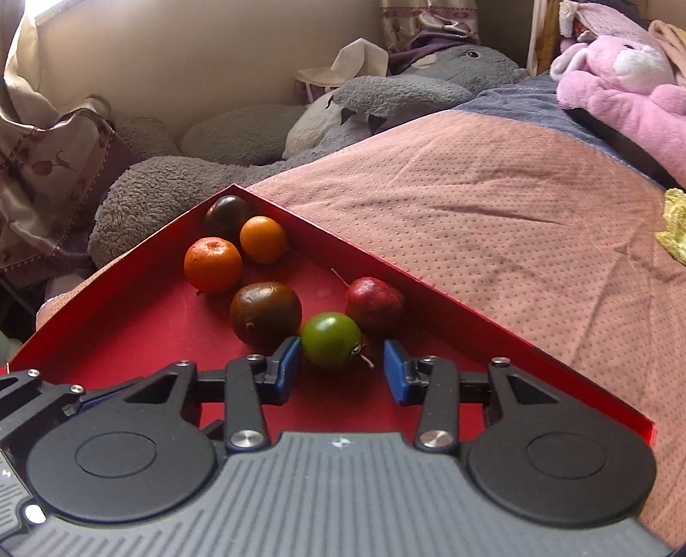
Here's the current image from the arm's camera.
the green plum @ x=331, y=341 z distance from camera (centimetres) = 15.4
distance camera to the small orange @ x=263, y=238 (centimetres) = 21.1
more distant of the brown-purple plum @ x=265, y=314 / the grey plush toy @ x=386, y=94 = grey plush toy
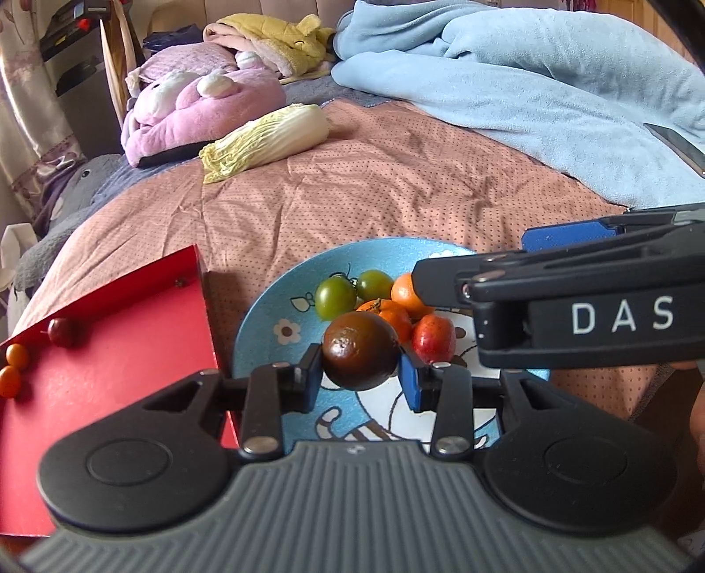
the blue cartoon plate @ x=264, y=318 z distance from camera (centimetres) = 23.4
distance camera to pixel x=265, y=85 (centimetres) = 55.3
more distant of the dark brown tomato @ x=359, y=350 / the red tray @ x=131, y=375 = red tray
